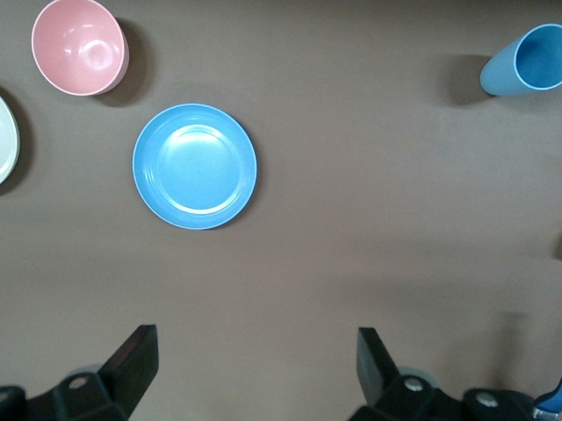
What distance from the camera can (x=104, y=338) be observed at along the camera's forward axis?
609 millimetres

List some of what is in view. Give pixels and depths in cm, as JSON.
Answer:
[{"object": "small pink bowl", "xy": [78, 46], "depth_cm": 52.1}, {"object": "light blue plate", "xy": [193, 166], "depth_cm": 54.9}]

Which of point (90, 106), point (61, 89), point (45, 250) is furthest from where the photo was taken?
point (45, 250)

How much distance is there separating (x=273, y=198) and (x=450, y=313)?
35.7 centimetres

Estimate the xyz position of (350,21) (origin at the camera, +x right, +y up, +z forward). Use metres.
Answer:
(0.102, 0.289, 0.511)

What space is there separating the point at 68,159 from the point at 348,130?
46.2cm

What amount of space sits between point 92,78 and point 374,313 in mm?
598

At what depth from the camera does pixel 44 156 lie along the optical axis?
1.846 ft

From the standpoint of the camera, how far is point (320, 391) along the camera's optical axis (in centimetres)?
60.7

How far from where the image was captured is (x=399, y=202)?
1.800ft

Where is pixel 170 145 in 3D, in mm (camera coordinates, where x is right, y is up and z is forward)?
(-180, 107, 544)

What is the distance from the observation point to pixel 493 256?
0.555 metres

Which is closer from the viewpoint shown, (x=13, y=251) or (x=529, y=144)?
(x=529, y=144)

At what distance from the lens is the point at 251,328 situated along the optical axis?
1.947 feet

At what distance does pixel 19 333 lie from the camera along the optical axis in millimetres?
614

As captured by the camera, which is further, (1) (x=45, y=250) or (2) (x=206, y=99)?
(1) (x=45, y=250)

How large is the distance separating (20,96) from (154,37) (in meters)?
0.243

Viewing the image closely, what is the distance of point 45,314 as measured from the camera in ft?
1.989
